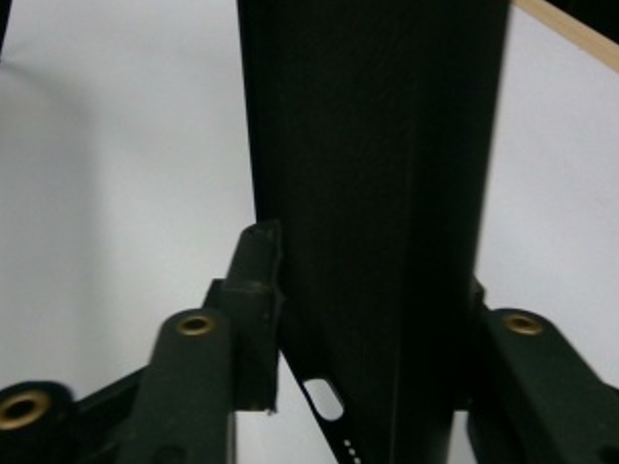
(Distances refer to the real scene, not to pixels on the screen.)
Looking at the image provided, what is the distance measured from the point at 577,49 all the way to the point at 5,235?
0.485 metres

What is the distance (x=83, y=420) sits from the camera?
61 millimetres

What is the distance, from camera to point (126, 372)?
17.4 cm

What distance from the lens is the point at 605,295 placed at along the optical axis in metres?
0.222

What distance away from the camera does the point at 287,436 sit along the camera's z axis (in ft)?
0.539

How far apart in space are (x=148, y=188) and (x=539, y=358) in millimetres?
223

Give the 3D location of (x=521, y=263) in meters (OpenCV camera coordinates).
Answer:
(0.111, 0.016, 0.232)

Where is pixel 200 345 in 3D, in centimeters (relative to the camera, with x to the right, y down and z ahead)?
(-1.6, 1.7, 6.5)

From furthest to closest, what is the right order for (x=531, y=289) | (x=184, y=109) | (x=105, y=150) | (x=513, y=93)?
(x=513, y=93), (x=184, y=109), (x=105, y=150), (x=531, y=289)

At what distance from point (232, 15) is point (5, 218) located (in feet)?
0.920

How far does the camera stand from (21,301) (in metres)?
0.191

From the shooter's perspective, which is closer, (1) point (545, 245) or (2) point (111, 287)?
(2) point (111, 287)

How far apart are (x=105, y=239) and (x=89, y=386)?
7.7cm

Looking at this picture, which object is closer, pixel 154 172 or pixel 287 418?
pixel 287 418

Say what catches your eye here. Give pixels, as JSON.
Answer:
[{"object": "case", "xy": [376, 190]}]

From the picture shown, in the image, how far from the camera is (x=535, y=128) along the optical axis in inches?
12.57

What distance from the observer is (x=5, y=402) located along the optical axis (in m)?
0.059

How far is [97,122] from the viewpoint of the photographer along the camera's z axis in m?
0.281
